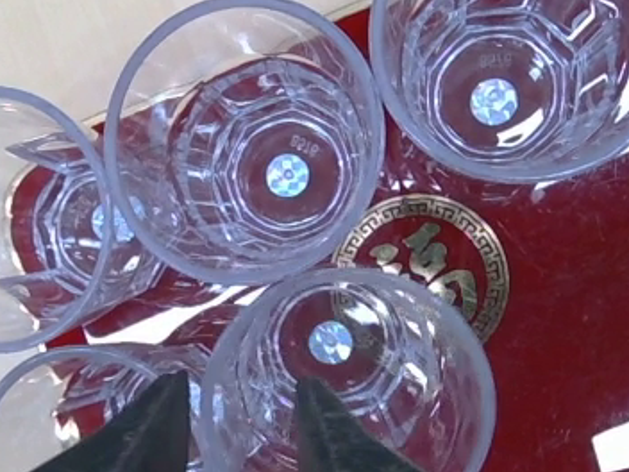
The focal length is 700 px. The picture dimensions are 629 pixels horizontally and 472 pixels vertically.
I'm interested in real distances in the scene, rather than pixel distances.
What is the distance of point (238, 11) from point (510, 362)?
13.0 cm

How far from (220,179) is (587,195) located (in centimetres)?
11.0

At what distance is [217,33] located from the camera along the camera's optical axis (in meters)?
0.170

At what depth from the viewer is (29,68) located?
24.2 cm

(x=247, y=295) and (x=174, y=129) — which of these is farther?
(x=247, y=295)

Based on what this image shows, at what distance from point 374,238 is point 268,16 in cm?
8.4

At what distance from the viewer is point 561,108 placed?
0.687ft

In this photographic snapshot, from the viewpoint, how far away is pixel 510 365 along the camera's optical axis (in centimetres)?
21.6

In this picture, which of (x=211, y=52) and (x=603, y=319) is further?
(x=603, y=319)

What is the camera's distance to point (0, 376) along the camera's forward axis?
24.0 centimetres

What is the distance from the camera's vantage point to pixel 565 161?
0.490 ft

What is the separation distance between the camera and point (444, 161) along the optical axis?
6.06 inches

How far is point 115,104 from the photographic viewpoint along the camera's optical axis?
6.35 inches

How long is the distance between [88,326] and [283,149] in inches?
3.48

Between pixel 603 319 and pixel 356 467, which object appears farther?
pixel 603 319

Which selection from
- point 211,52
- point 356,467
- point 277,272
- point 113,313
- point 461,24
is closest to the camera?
point 356,467

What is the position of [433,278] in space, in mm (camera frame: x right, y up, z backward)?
(36, -13, -219)

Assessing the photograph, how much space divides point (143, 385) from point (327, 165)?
9.1 centimetres

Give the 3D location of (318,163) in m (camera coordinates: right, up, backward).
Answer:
(0.001, 0.022, -0.218)

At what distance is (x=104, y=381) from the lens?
225 millimetres

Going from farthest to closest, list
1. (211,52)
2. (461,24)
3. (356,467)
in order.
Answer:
(461,24), (211,52), (356,467)

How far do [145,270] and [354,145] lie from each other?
75 millimetres

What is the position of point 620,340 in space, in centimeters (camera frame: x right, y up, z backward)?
(9.1, -3.1, -21.1)
